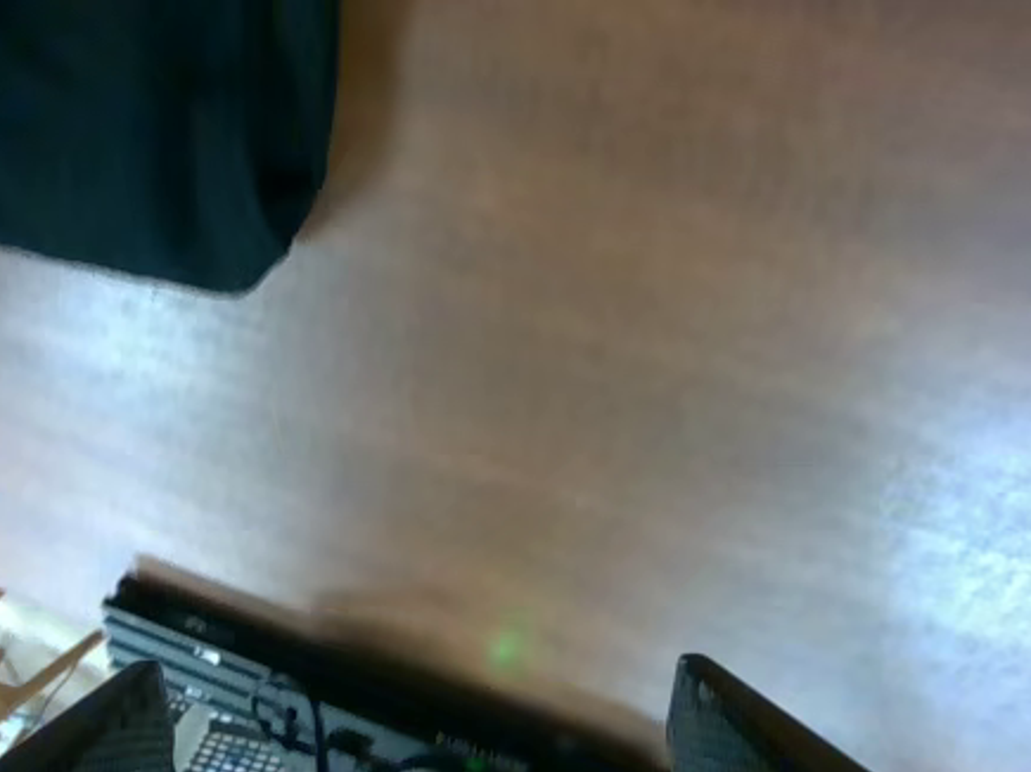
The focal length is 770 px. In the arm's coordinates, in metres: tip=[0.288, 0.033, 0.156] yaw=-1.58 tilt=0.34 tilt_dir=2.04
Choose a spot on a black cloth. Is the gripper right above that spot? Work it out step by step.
Black cloth: pixel (88, 131)
Where the gripper would land: (595, 234)
Error right in the image ≈ -0.136 m
Error up in the image ≈ 0.028 m
Image right, in the arm's axes = (cos(yaw), sin(yaw)) = (cos(-1.58), sin(-1.58)) = (-0.009, -1.000)
Image up, in the arm's axes = (-sin(yaw), cos(yaw)) = (1.000, -0.009)
Move = error right × image right + error up × image up = -0.136 × (-0.009, -1.000) + 0.028 × (1.000, -0.009) = (0.029, 0.136) m
New position = tip + move = (0.288, 0.033) + (0.029, 0.136) = (0.317, 0.169) m
Distance to move = √(0.029² + 0.136²) = 0.139 m
Lined up (within 0.02 m)? 0.139 ≥ 0.02, so no
